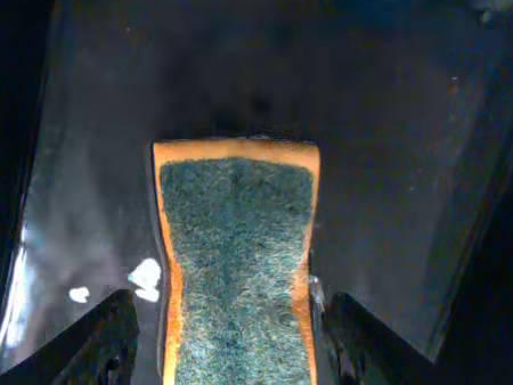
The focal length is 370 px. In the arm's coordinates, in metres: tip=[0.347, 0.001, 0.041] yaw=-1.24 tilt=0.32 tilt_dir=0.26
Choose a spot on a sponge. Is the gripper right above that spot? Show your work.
Sponge: at (238, 248)
Where the gripper would land: (227, 284)
Offset right in the picture ≈ 0.004 m
Offset up in the picture ≈ 0.011 m
Picture right, in the arm's axes = (cos(yaw), sin(yaw)) = (cos(-1.24), sin(-1.24)) = (0.325, -0.946)
Picture up, in the arm's axes = (-sin(yaw), cos(yaw)) = (0.946, 0.325)
Move = offset right × picture right + offset up × picture up = 0.004 × (0.325, -0.946) + 0.011 × (0.946, 0.325) = (0.012, 0.000) m
Goal = tip + move = (0.347, 0.001) + (0.012, 0.000) = (0.359, 0.001) m
Distance to move = √(0.012² + 0.000²) = 0.012 m
Lined up (within 0.02 m)? 0.012 < 0.02, so yes
